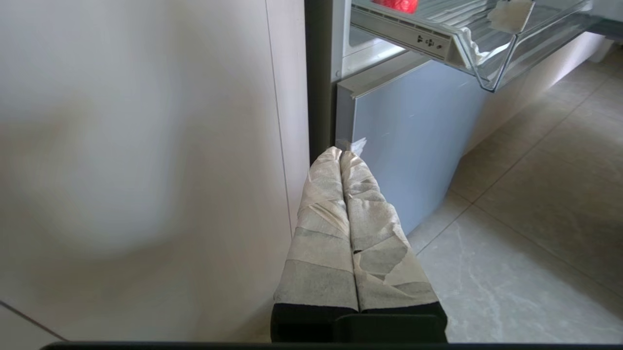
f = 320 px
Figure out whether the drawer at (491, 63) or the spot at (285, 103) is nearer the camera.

The drawer at (491, 63).

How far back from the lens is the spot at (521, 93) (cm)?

151.2 cm.

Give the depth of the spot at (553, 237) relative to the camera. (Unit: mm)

1222 mm.

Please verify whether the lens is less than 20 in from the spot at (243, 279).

No.

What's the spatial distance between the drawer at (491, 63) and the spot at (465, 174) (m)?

1.108 m.

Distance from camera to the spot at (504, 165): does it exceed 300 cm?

No.

